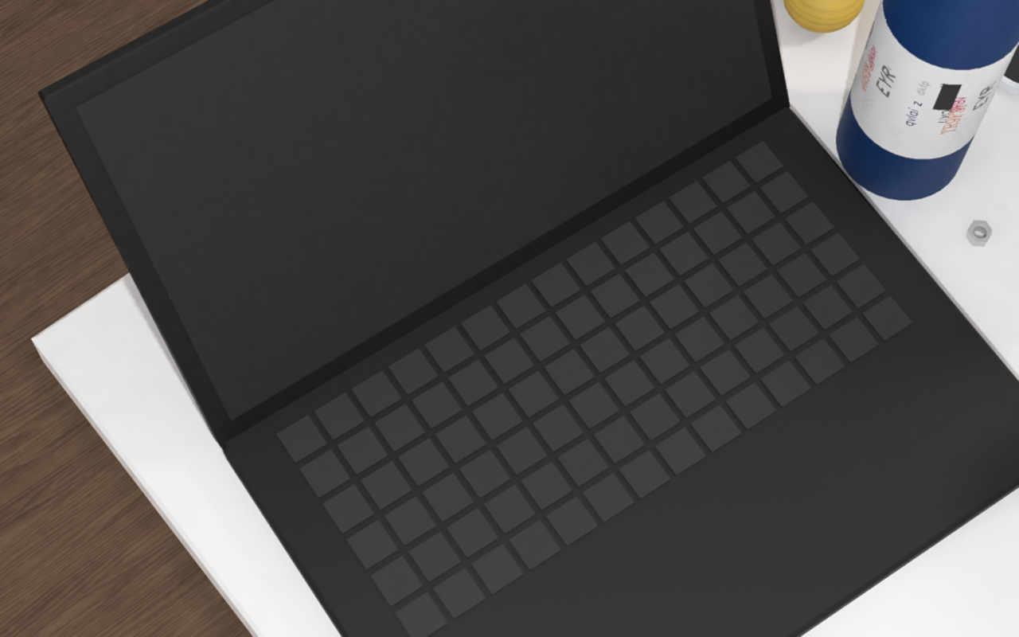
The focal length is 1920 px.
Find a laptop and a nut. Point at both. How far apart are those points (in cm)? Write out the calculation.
Laptop: at (538, 313), depth ≈ 85.4 cm
Nut: at (981, 229), depth ≈ 88.6 cm
Gap in the image plane ≈ 20.8 cm
Depth gap = 88.6 − 85.4 = 3.2 cm
Straight-line distance = √(gap in the image plane² + depth gap²) = √(20.8² + 3.2²) = 21.0 cm
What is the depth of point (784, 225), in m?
0.88
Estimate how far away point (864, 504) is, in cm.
82.0
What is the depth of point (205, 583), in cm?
151.8
